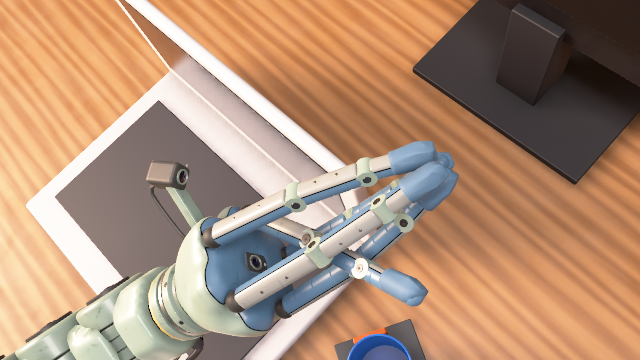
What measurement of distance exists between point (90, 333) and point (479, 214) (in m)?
0.46

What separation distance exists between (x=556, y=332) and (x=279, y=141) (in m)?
0.38

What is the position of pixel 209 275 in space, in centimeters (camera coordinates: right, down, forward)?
(-7.2, 6.2, 35.9)

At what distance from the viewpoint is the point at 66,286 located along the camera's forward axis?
2.422 feet

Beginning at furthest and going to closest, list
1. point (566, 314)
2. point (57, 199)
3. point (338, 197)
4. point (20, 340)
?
point (57, 199) > point (20, 340) > point (566, 314) > point (338, 197)

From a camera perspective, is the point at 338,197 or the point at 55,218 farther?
the point at 55,218

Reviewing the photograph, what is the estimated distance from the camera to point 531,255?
2.131ft

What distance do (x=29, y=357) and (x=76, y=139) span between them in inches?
17.91

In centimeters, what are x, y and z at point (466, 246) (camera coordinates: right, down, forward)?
(17.8, 8.1, 66.7)

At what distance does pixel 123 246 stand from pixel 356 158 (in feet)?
1.08

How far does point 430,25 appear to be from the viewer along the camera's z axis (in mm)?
791

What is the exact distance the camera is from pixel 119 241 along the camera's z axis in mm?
729

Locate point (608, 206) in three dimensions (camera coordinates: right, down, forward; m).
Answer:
(0.344, 0.032, 0.655)

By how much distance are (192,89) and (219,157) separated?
11.4 cm

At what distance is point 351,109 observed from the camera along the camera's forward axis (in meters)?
0.76

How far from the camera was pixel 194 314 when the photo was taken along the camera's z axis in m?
0.38

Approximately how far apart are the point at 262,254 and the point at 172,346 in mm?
103

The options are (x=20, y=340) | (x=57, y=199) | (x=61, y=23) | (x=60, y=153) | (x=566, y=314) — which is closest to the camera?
(x=566, y=314)

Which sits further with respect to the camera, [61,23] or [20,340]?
[61,23]

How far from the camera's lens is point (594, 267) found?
63.3 centimetres

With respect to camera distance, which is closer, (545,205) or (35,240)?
(545,205)

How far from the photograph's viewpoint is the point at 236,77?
53.1cm

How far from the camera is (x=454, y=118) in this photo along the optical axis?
73.1 cm
